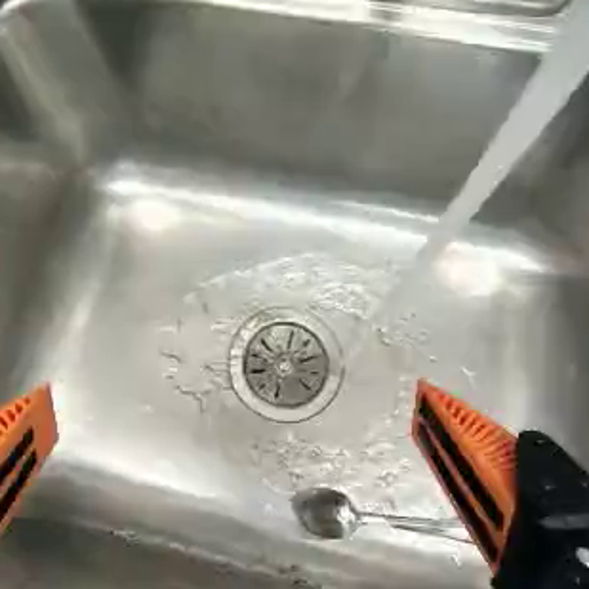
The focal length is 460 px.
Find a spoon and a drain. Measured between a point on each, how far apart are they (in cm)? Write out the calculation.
Spoon: at (330, 515), depth ≈ 41.3 cm
Drain: at (283, 353), depth ≈ 45.8 cm
Offset in the image plane ≈ 14.6 cm
Depth offset = 45.8 - 41.3 = 4.5 cm
Straight-line distance = √(offset in the image plane² + depth offset²) = √(14.6² + 4.5²) = 15.3 cm
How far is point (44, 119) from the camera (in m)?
0.382
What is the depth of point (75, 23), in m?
0.346
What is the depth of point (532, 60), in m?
0.299
